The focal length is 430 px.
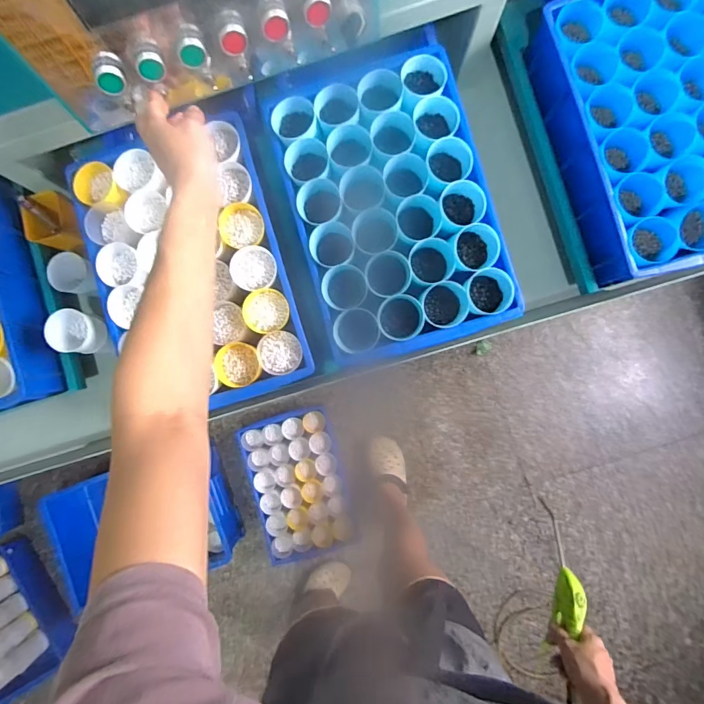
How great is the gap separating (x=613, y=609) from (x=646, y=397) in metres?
0.613

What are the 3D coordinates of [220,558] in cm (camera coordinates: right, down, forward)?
(-35.8, 56.2, 114.6)

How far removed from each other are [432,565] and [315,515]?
1.195ft

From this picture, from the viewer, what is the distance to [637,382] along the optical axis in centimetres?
126.6

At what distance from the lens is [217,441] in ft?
4.201

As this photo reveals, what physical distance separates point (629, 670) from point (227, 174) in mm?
1609

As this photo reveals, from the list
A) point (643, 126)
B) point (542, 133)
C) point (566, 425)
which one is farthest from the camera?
point (566, 425)

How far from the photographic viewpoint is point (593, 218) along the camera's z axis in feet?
2.085

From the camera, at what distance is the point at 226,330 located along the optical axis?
617mm

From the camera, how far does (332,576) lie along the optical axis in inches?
50.89

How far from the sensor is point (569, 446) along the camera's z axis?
124.4 cm

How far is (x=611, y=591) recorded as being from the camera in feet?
4.010

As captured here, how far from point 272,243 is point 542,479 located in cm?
108.8

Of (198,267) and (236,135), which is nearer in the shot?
(198,267)

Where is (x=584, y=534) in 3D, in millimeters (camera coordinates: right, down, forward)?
(667, 523, 1231)

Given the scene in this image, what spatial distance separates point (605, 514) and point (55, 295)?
4.752 ft

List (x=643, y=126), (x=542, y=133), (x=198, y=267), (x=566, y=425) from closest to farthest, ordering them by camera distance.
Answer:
(x=198, y=267) → (x=643, y=126) → (x=542, y=133) → (x=566, y=425)

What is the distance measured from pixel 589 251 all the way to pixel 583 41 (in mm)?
292

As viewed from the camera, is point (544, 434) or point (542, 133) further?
point (544, 434)

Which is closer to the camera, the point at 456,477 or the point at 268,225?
the point at 268,225

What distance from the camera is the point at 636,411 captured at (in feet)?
4.136

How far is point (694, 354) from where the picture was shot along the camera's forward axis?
1251 mm

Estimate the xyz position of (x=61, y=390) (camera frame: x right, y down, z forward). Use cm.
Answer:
(-47.3, 6.2, 68.4)
